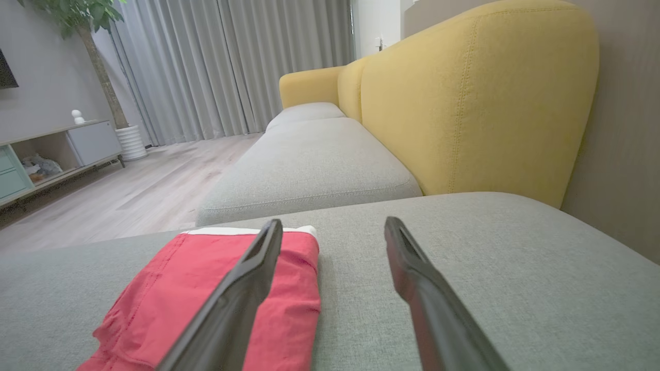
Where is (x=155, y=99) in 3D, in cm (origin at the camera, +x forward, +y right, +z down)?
(326.1, -228.0, -139.7)

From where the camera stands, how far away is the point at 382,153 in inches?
30.10

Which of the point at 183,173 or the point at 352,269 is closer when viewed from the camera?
the point at 352,269

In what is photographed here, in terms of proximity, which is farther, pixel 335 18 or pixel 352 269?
pixel 335 18

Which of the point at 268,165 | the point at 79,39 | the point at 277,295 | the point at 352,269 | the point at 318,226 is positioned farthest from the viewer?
the point at 79,39

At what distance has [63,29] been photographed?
2.276 meters

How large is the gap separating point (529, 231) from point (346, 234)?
9.06 inches

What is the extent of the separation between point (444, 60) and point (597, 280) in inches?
18.00

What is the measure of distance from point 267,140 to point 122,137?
258.7 cm

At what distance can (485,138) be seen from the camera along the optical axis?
1.637 ft

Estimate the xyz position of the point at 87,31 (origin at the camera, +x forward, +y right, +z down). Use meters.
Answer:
(2.379, -2.419, -1.746)

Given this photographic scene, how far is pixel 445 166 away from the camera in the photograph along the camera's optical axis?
0.556 m

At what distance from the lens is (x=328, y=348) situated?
197 millimetres

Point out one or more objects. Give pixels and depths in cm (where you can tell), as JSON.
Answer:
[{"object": "folded garment", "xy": [207, 293]}, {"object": "yellow backrest", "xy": [475, 97], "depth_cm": 47.1}]

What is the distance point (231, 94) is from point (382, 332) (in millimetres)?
3728

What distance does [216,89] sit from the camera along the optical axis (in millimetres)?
3274

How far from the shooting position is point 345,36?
311.4cm

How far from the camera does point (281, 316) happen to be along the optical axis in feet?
0.594
